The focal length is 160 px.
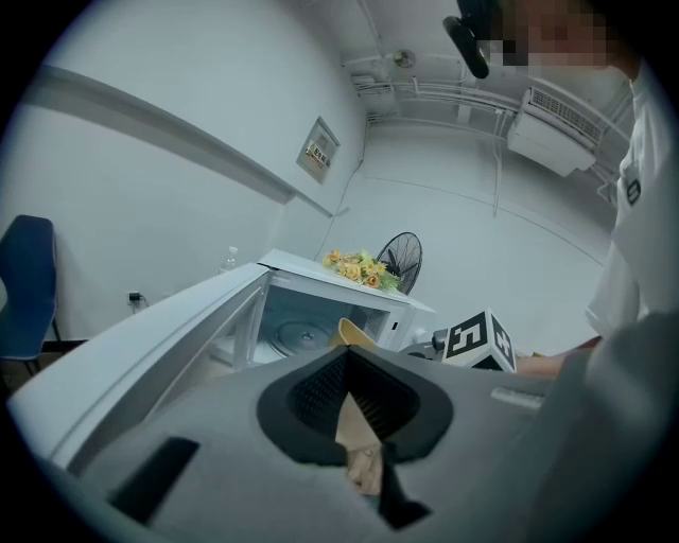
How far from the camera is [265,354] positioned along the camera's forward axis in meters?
0.320

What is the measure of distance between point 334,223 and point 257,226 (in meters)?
0.970

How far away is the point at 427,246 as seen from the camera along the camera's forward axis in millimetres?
1558

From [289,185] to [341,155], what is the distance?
2.745 feet

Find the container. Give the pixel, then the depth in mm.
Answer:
[350, 330], 339 mm

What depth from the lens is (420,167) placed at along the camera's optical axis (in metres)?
1.594

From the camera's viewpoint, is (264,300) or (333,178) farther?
(333,178)

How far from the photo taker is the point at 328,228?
1.991 meters

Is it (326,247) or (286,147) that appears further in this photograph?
(326,247)

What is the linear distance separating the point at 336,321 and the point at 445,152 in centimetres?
222.3

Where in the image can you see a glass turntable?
[303, 337]

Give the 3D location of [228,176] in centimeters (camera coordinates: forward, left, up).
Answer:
(91.5, 81.7, 67.2)

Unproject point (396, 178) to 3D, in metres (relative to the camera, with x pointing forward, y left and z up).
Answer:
(1.713, -0.644, 1.090)

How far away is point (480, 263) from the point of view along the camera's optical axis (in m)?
1.331

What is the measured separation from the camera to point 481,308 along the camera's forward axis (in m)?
1.302

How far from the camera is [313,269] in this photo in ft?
1.191

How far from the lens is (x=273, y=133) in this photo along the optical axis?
922 mm

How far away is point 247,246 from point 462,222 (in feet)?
6.890

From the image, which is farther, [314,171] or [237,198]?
[314,171]
